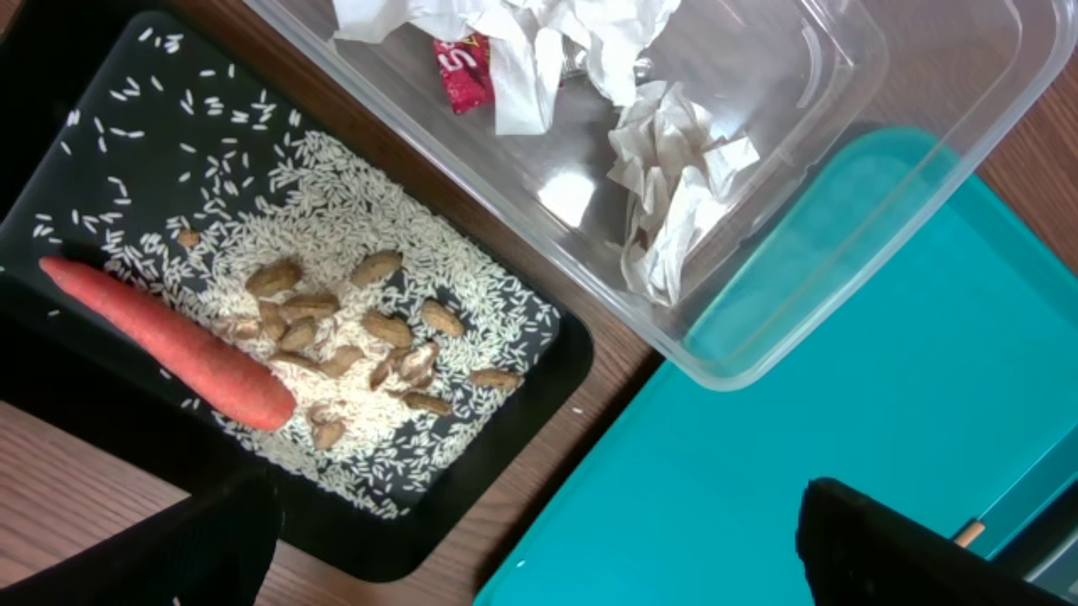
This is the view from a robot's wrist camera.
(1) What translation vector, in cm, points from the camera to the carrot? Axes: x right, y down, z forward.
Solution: (-15.8, 3.3, 26.8)
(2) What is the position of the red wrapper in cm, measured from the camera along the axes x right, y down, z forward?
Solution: (-3.2, -10.2, 22.5)
